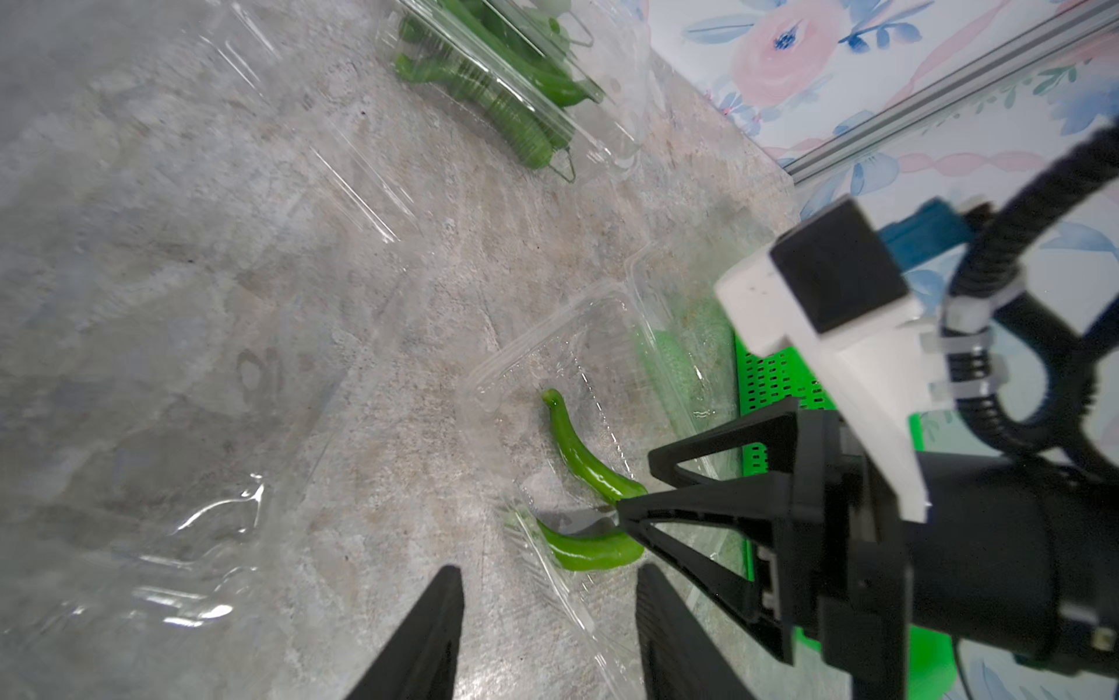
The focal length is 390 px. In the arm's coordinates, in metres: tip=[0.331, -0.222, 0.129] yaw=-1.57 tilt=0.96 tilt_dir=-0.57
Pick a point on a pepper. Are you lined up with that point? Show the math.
Pepper: at (612, 550)
Spot straight below the gripper: (399, 533)
Error right in the image ≈ 0.116 m
Error up in the image ≈ -0.015 m
Image right, in the arm's axes = (cos(yaw), sin(yaw)) = (cos(-1.57), sin(-1.57)) = (0.001, -1.000)
Image up, in the arm's axes = (-sin(yaw), cos(yaw)) = (1.000, 0.001)
Move = error right · image right + error up · image up = 0.116 · (0.001, -1.000) + (-0.015) · (1.000, 0.001) = (-0.015, -0.116) m
Target = tip + move = (0.331, -0.222) + (-0.015, -0.116) = (0.316, -0.338) m
Length of the move = √((-0.015)² + (-0.116)²) = 0.117 m
Lined up (within 0.02 m)? 0.117 ≥ 0.02, so no
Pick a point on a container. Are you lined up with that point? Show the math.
Container: at (538, 69)
Spot straight below the gripper: (399, 533)
Error right in the image ≈ 0.041 m
Error up in the image ≈ 0.247 m
Image right, in the arm's axes = (cos(yaw), sin(yaw)) = (cos(-1.57), sin(-1.57)) = (0.001, -1.000)
Image up, in the arm's axes = (-sin(yaw), cos(yaw)) = (1.000, 0.001)
Move = error right · image right + error up · image up = 0.041 · (0.001, -1.000) + 0.247 · (1.000, 0.001) = (0.247, -0.041) m
Target = tip + move = (0.331, -0.222) + (0.247, -0.041) = (0.578, -0.263) m
Length of the move = √(0.247² + (-0.041)²) = 0.250 m
Lined up (within 0.02 m)? 0.250 ≥ 0.02, so no
